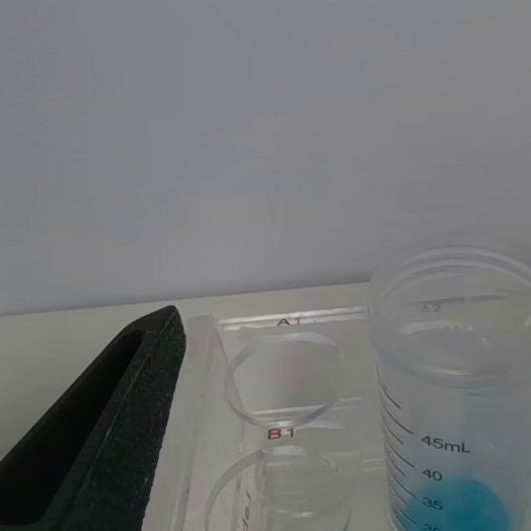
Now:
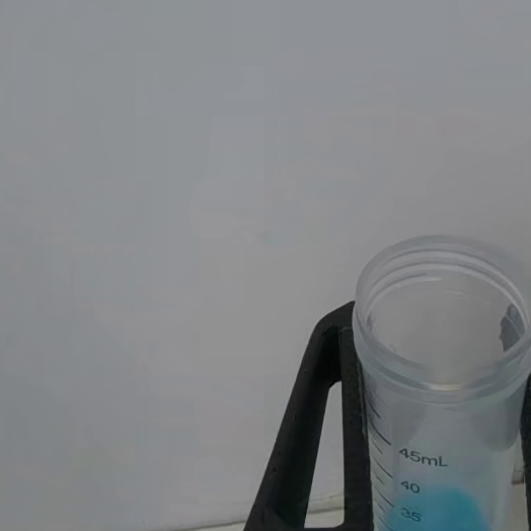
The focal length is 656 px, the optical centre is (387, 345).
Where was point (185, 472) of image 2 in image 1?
[205, 204]
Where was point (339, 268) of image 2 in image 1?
out of view
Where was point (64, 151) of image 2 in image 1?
out of view
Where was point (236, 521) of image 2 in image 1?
[270, 295]
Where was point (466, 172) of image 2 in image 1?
out of view
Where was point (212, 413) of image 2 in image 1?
[245, 96]
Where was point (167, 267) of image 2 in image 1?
out of view
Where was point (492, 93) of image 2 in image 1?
out of view
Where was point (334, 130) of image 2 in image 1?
out of view
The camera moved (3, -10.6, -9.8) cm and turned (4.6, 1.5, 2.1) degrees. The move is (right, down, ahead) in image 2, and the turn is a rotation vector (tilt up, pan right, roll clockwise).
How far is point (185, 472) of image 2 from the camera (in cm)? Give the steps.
In image 1: (205, 204)
Lens distortion: small
Corrected for the turn = (205, 204) rotated by (-4.6, -1.5, -2.1) degrees = (185, 264)
Parallax in y = 264 - 472 = -208 px
Pixels from centre = 264 - 345 = -81 px
Depth = (focal length * move down - pixels from centre * move ahead) / parallax = (656 * (-10.6) - (-81) * (-9.8)) / (-208) = (-6953.6 - 793.8) / (-208) = -7747.4 / (-208) = 37.2 cm
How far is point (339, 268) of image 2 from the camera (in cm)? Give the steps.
In image 1: out of view, so can't triangulate
Depth by eye ≈ 29.5 cm
